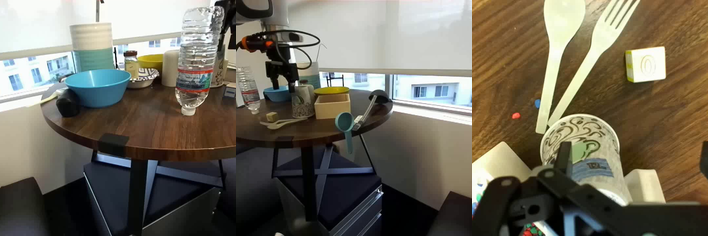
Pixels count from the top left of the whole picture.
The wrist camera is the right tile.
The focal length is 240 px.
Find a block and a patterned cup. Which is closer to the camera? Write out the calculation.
Block: at (648, 66), depth ≈ 21.7 cm
Patterned cup: at (599, 154), depth ≈ 19.1 cm
Comparison: 19.1 < 21.7
Answer: patterned cup
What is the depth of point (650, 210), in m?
0.092
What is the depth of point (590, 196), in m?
0.092
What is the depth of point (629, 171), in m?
0.283
